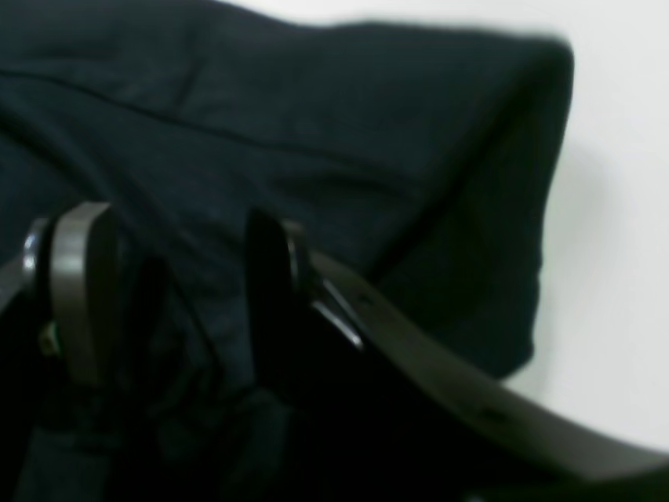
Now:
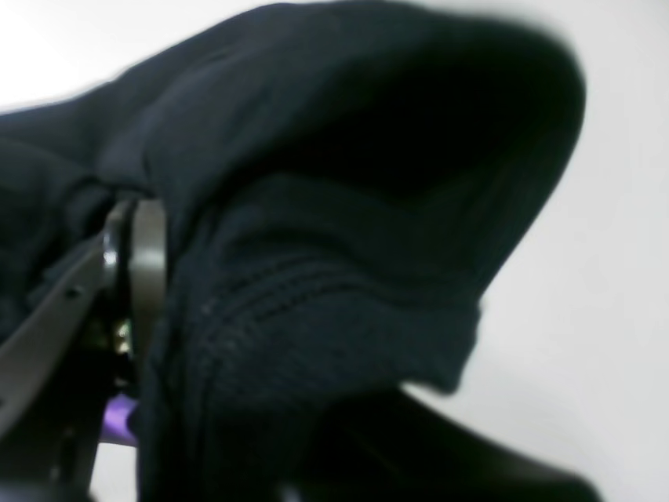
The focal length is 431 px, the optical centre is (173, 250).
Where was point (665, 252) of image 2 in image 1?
out of view
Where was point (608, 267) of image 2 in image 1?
out of view
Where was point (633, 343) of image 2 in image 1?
out of view
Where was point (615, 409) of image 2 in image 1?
out of view
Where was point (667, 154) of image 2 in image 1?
out of view
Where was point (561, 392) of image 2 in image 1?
out of view
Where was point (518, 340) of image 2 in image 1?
out of view
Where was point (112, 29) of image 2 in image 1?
out of view
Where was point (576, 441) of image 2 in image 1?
out of view
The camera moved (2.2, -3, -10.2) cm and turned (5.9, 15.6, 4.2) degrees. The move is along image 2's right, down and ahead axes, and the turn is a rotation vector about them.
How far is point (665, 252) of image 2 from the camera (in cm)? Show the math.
Match in image 1: out of view, so can't triangulate
Depth ≈ 29.0 cm
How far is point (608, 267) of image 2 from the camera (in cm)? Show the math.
Match in image 1: out of view, so can't triangulate
Depth ≈ 28.7 cm
